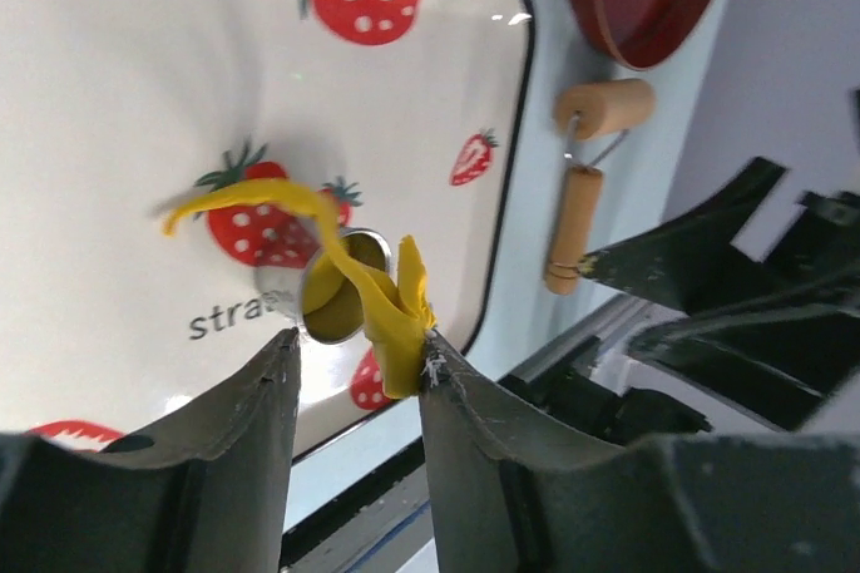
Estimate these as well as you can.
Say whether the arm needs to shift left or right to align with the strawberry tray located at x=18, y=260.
Left.
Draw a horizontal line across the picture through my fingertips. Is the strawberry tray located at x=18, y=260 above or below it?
Above.
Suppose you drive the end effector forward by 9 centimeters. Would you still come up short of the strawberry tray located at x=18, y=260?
No.
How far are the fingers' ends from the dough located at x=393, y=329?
0.018 meters.
